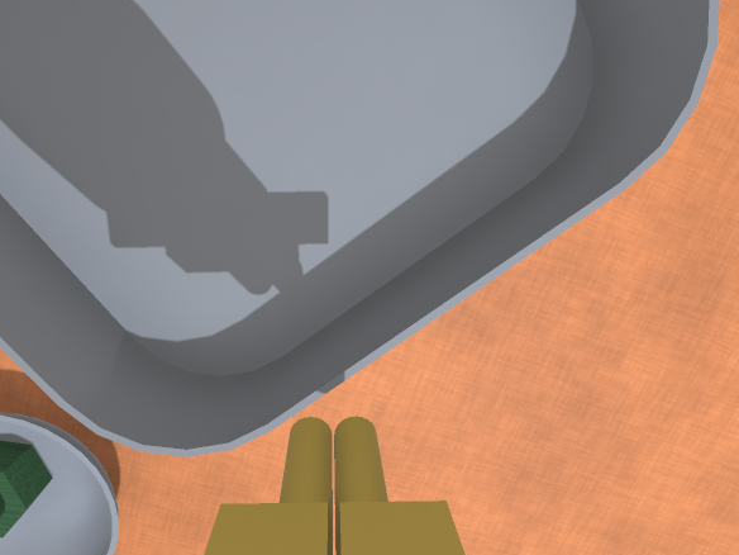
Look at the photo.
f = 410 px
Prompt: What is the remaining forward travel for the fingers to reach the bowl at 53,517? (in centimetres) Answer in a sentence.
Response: Only counting the approach direction, the bowl at 53,517 is forward of the fingertip plane by 8 centimetres.

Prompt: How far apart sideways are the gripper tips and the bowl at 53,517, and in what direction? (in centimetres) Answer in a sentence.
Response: The arm's lateral step to align the jaws with the bowl at 53,517 is 16 centimetres left.

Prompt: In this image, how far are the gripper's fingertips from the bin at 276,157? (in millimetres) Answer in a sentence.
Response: The bin at 276,157 is located 123 millimetres from the end effector's fingertips.

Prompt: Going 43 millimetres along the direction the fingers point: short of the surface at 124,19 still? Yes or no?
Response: Yes.

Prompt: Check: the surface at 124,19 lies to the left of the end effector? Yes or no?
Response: Yes.

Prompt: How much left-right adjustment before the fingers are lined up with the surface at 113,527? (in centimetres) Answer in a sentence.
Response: Relative to the jaws, the side-to-side position of the surface at 113,527 is 11 centimetres left.

